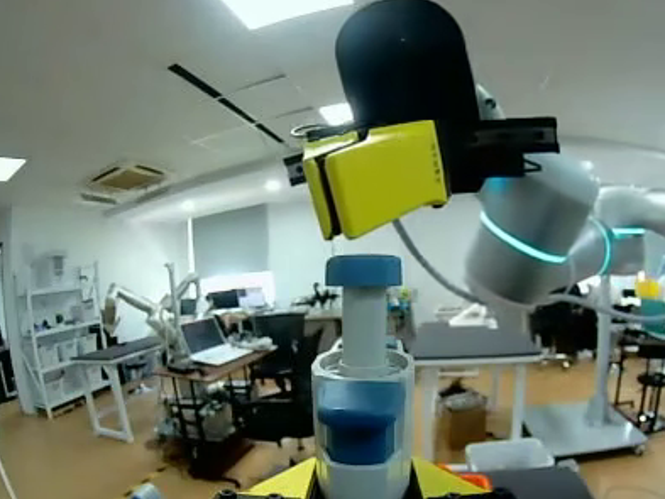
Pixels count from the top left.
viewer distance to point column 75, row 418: 2.88 m.
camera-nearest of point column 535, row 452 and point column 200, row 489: Point column 535, row 452.
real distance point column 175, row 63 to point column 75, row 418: 3.58 m.
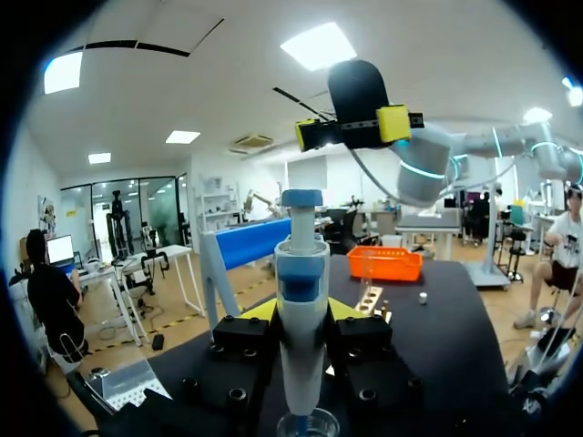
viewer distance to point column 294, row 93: 2.25 m.
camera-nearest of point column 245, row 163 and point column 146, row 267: Point column 146, row 267.
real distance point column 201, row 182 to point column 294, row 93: 3.39 m.
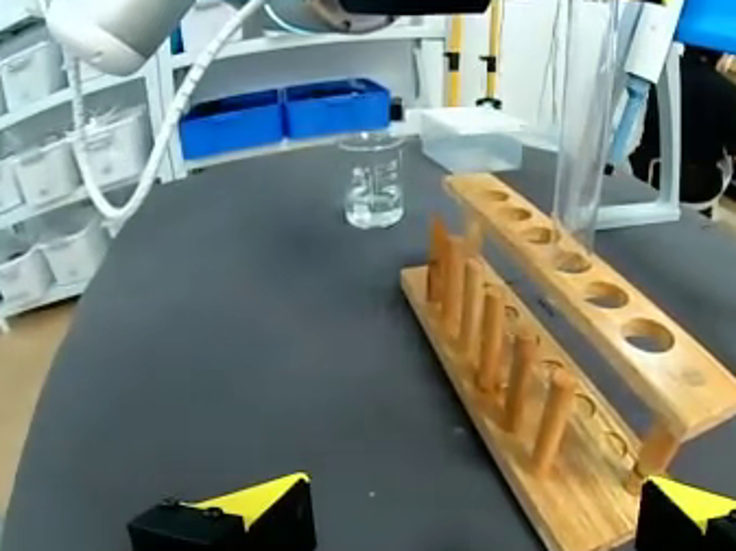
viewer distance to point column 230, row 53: 1.58 m.
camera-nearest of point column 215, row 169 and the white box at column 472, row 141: The white box at column 472, row 141.
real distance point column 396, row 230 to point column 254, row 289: 0.15 m.
